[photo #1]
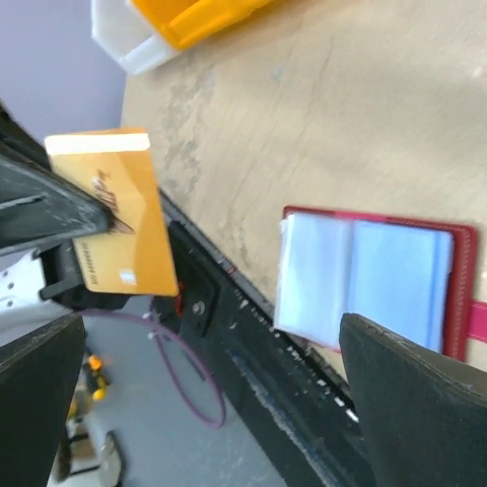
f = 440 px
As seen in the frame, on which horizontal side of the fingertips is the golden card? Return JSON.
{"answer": "left"}
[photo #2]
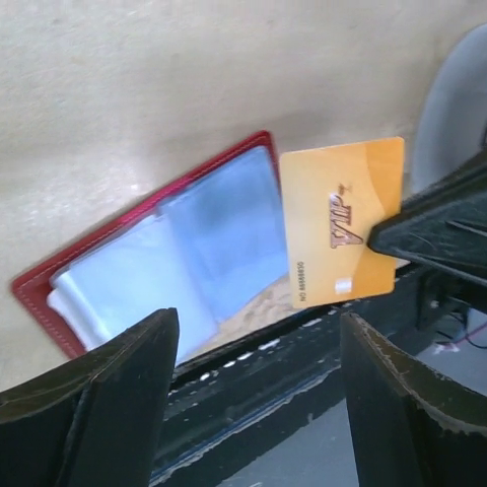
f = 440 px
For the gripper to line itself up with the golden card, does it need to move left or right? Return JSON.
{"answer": "right"}
